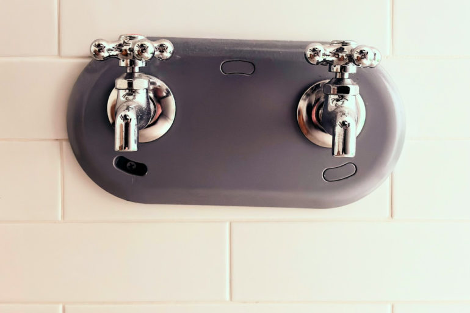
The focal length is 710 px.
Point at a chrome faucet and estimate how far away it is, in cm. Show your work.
Location: (134, 87)
Opposite edges: (133, 35), (134, 151)
Span in pixels = sqrt((134 - 133)**2 + (151 - 35)**2) = 116 px
Real span ~ 9.8 cm
Depth = focal length * real span / span in pixels = 710 * 9.8 / 116 = 60.0 cm
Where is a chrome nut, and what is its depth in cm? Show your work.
Location: (131, 83)
Opposite edges: (115, 83), (148, 83)
Span in pixels = 148 - 115 = 33 px
Real span ~ 2.8 cm
Depth = focal length * real span / span in pixels = 710 * 2.8 / 33 = 60.2 cm
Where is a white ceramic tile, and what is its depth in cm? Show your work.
Location: (139, 211)
Opposite edges: (66, 199), (388, 213)
Span in pixels = sqrt((388 - 66)**2 + (213 - 199)**2) = 322 px
Real span ~ 31.4 cm
Depth = focal length * real span / span in pixels = 710 * 31.4 / 322 = 69.2 cm
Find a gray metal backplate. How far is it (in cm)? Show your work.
Location: (235, 130)
Opposite edges: (67, 125), (401, 135)
Span in pixels = sqrt((401 - 67)**2 + (135 - 125)**2) = 334 px
Real span ~ 31.5 cm
Depth = focal length * real span / span in pixels = 710 * 31.5 / 334 = 67.0 cm
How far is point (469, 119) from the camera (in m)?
0.686
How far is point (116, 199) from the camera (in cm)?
68.6
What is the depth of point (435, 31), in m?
0.680
